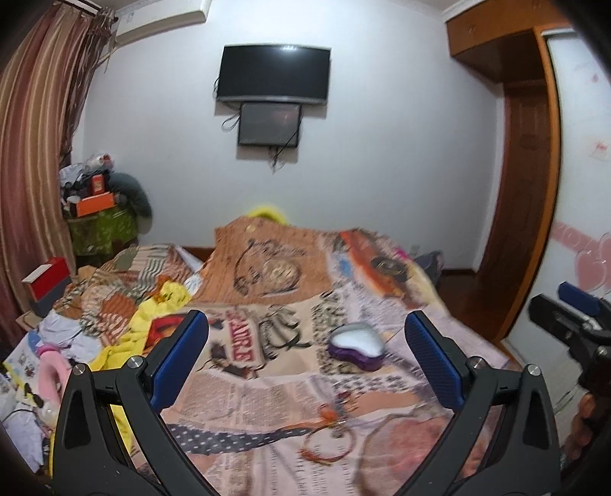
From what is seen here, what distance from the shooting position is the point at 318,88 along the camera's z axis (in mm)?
1283

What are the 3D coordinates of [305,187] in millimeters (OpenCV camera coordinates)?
(-2, -401, 1589)

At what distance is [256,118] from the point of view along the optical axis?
131.5 centimetres

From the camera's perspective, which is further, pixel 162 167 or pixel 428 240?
pixel 428 240

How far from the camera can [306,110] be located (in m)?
1.39

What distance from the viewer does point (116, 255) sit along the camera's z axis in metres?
0.96

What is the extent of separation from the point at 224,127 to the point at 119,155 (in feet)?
3.00

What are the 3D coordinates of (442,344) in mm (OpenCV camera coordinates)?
(56, 40, 78)

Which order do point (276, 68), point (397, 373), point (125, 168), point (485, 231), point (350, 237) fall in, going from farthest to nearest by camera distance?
1. point (485, 231)
2. point (125, 168)
3. point (276, 68)
4. point (350, 237)
5. point (397, 373)

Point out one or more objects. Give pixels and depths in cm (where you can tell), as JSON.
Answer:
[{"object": "printed bedspread", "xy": [267, 385], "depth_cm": 30.2}, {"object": "yellow cloth", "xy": [138, 330], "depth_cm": 45.1}, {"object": "wardrobe door", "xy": [581, 191]}, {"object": "purple heart-shaped box", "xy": [356, 346], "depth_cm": 36.1}]

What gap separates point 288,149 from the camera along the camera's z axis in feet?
4.86

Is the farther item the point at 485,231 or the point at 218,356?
the point at 485,231

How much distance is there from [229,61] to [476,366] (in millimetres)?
1754

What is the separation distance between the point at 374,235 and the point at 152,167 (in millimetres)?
1575

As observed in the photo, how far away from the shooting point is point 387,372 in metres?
0.33

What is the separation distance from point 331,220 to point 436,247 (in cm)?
102.3

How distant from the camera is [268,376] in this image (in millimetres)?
322

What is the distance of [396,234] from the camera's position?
1.79 metres
